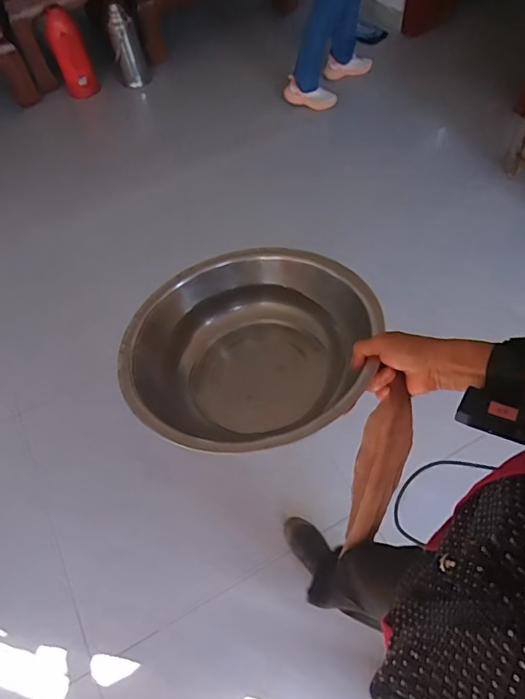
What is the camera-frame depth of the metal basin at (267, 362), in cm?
63.8
